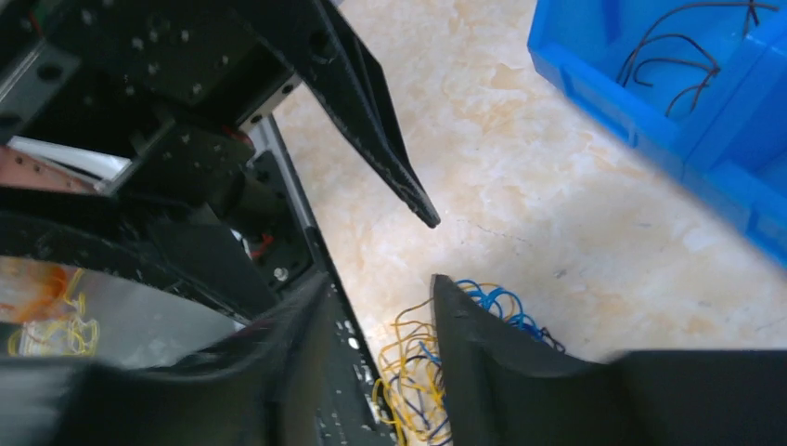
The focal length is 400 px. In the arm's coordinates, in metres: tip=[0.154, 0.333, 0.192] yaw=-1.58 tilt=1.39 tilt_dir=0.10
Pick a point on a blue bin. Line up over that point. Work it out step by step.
Blue bin: at (716, 144)
Where the gripper would land: (509, 358)
Error right in the image ≈ 0.141 m
Error up in the image ≈ 0.084 m
Image right, in the arm's axes = (cos(yaw), sin(yaw)) = (cos(-1.58), sin(-1.58)) = (-0.009, -1.000)
Image up, in the arm's axes = (-sin(yaw), cos(yaw)) = (1.000, -0.009)
Move = error right × image right + error up × image up = 0.141 × (-0.009, -1.000) + 0.084 × (1.000, -0.009) = (0.083, -0.142) m
Target = tip + move = (0.154, 0.333) + (0.083, -0.142) = (0.237, 0.191) m
Length of the move = √(0.083² + (-0.142)²) = 0.164 m
Lined up before moving (within 0.02 m)? 0.164 ≥ 0.02, so no
